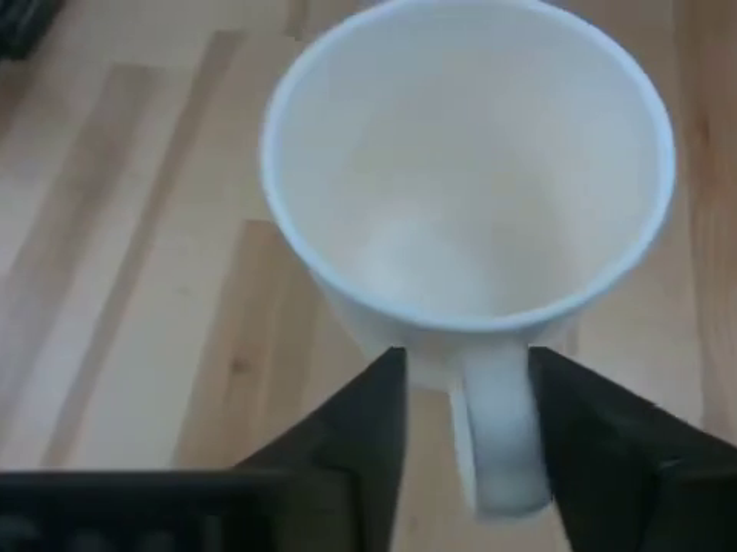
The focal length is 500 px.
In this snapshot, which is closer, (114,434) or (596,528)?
(596,528)

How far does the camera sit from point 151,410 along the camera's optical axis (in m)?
0.177

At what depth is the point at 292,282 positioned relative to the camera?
0.188 meters

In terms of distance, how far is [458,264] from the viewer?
0.160 metres

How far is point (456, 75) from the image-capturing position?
0.125 meters

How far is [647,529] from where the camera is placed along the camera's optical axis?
5.7 centimetres

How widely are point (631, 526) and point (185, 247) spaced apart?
0.179 metres

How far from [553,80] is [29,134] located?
0.223 meters

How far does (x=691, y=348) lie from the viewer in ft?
0.522

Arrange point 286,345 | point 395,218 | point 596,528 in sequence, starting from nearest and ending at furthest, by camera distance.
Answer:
point 596,528
point 395,218
point 286,345

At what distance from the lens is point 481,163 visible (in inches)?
5.74

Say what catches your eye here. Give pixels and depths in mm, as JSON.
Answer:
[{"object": "handle", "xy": [498, 437], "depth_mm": 93}]

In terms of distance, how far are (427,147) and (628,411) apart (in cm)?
9.7

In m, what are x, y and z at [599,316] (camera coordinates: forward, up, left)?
(0.167, -0.014, -0.081)

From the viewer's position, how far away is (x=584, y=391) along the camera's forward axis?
0.251 ft

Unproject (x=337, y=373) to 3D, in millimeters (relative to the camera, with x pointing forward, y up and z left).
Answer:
(173, -33, 10)

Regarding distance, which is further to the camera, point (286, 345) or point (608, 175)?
point (286, 345)

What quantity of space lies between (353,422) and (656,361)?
0.438ft
